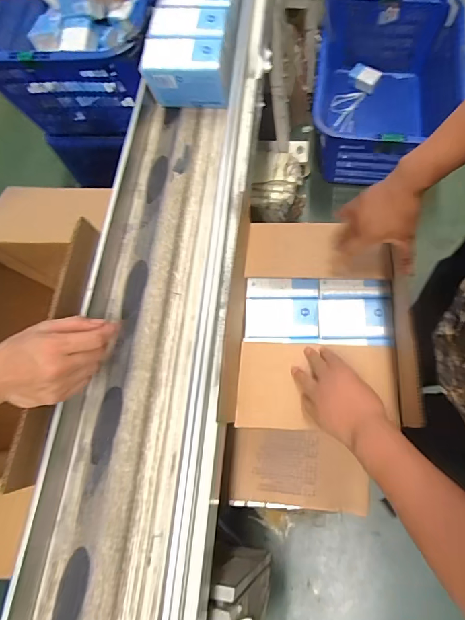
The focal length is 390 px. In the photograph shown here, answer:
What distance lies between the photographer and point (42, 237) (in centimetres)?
69.4

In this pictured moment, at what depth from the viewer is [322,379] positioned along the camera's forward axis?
0.537 metres

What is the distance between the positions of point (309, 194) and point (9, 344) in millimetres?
1289

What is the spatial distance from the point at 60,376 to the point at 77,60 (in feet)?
2.753

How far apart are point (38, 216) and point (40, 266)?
115mm

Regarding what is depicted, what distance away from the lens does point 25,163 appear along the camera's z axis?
207.7 cm

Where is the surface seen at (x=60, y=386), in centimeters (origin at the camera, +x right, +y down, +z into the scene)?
(-17.4, 7.3, 46.9)

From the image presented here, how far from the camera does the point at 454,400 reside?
1.263 feet

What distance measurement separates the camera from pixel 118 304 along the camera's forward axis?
23.26 inches

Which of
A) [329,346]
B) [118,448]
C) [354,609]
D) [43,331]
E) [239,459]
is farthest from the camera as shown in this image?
[354,609]

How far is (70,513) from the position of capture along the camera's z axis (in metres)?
0.541

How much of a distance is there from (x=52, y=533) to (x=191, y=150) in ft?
1.744

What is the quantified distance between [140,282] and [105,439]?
20.2 centimetres

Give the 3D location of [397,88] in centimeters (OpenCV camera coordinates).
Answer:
(76.6, -103.6, 158.7)

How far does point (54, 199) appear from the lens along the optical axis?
726mm

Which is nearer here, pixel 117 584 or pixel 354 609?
pixel 117 584

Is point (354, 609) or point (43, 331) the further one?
point (354, 609)

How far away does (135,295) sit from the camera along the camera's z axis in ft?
1.922

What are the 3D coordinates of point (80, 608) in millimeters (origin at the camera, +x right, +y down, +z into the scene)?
(-154, 311, 517)

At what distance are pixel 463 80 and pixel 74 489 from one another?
77.99 inches

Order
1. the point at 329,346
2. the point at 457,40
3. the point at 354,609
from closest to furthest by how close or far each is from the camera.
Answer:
the point at 329,346 < the point at 354,609 < the point at 457,40

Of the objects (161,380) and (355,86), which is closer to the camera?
(161,380)

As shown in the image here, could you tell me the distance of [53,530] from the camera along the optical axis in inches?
21.25
